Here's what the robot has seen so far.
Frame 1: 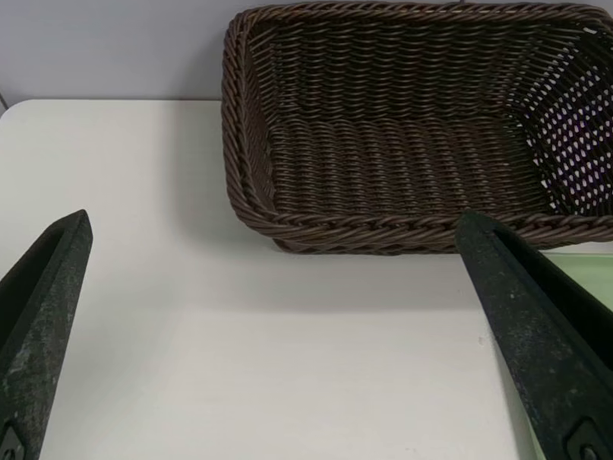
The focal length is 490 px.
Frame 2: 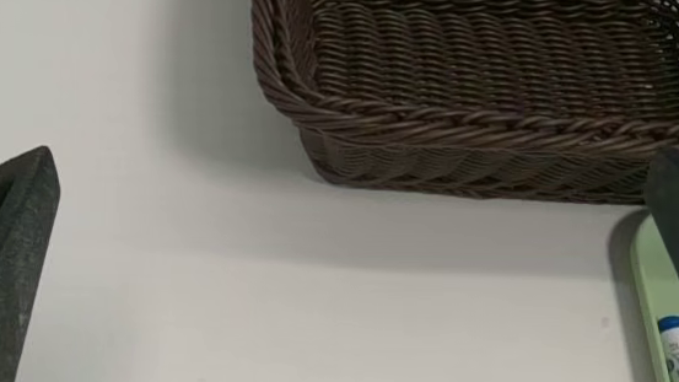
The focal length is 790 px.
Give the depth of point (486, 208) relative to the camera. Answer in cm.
43.6 cm
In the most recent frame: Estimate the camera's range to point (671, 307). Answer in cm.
41.2 cm
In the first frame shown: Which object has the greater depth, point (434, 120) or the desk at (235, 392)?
point (434, 120)
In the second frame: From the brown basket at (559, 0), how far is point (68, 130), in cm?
31.0 cm
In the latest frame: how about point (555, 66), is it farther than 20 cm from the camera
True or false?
true
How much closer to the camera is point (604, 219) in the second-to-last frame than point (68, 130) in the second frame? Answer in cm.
10.4 cm
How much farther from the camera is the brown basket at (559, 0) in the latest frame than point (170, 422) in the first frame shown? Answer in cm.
18.7 cm
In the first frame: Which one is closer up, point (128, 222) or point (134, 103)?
point (128, 222)
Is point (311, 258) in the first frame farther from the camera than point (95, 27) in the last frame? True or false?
false
